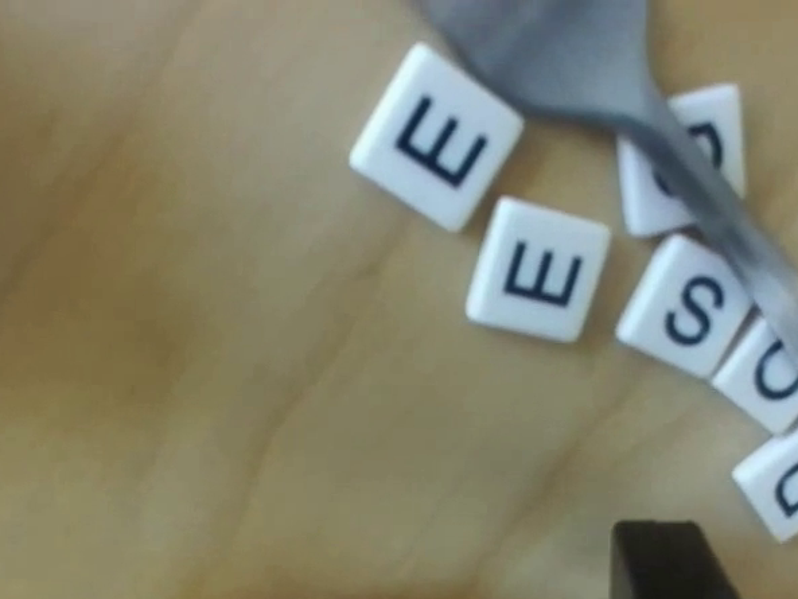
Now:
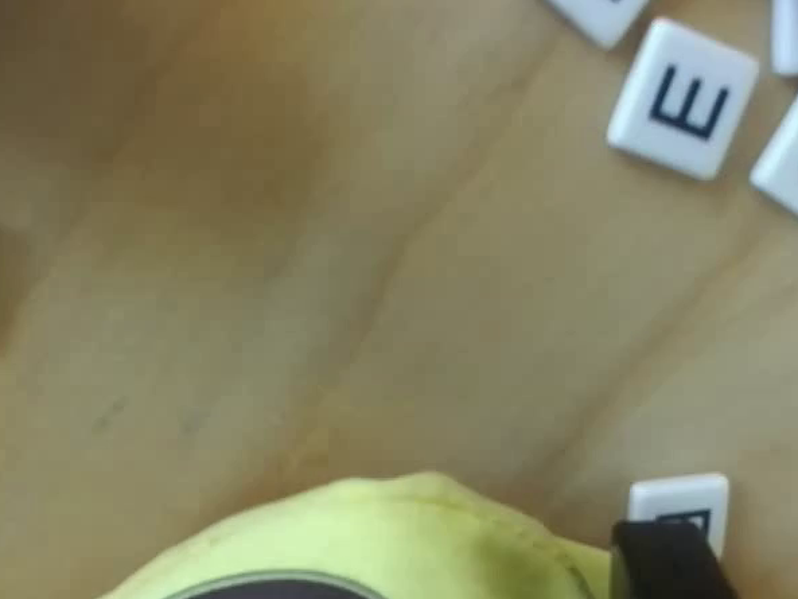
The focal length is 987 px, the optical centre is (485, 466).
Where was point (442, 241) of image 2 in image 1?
[310, 423]
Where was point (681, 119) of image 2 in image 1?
[537, 289]
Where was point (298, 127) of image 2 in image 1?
[151, 334]
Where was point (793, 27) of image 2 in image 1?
[640, 192]
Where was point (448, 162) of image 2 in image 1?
[308, 350]
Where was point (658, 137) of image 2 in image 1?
[516, 309]
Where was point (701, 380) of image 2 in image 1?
[591, 522]
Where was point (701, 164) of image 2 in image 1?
[563, 328]
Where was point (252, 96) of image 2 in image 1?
[101, 310]
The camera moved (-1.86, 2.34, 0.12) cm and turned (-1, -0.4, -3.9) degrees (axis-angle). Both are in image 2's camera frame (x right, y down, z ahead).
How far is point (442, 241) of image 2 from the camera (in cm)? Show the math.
In image 1: (310, 423)
Lens distortion: small
Corrected for the turn = (310, 423) rotated by (1, 0.4, 3.9) degrees = (321, 394)
Shift in y = 394 - 241 = 153 px
Pixels from centre = 394 - 466 = -72 px
Depth = (focal length * move down - pixels from centre * move ahead) / shift = (987 * 2.34 - (-72) * 0.12) / 153 = (2309.58 - (-8.64)) / 153 = 2318.22 / 153 = 15.2 cm
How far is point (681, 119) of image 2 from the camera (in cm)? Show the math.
In image 1: (537, 289)
Lens distortion: small
Corrected for the turn = (537, 289) rotated by (1, 0.4, 3.9) degrees = (557, 275)
Shift in y = 275 - 119 = 156 px
Pixels from centre = 275 - 466 = -191 px
Depth = (focal length * move down - pixels from centre * move ahead) / shift = (987 * 2.34 - (-191) * 0.12) / 156 = (2309.58 - (-22.92)) / 156 = 2332.5 / 156 = 15.0 cm
